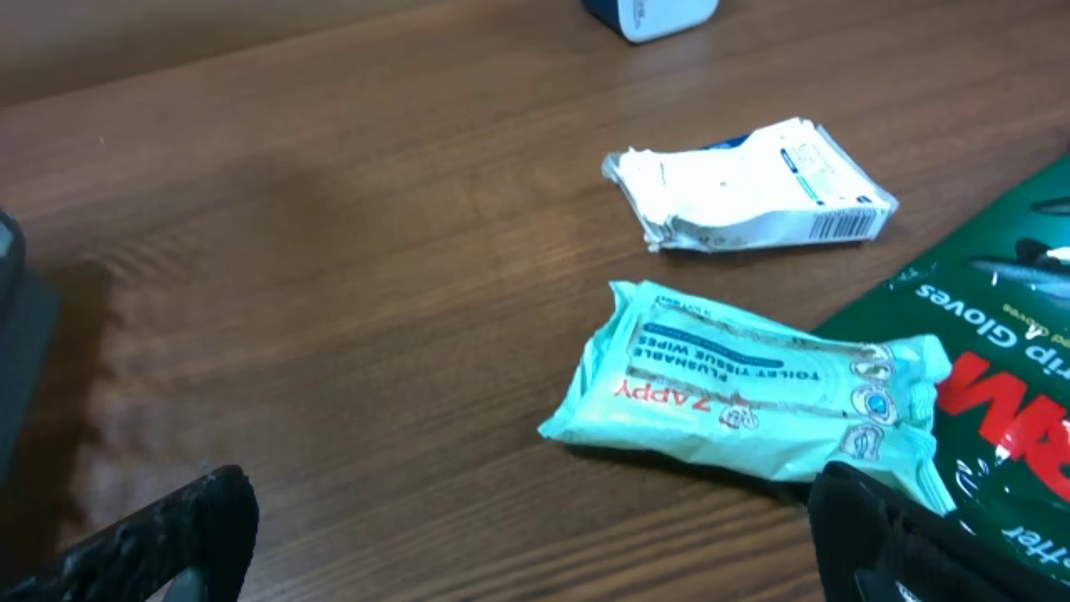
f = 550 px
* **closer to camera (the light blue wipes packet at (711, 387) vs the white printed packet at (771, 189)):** the light blue wipes packet
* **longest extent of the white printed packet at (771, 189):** 12cm
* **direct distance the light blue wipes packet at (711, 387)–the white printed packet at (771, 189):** 13cm
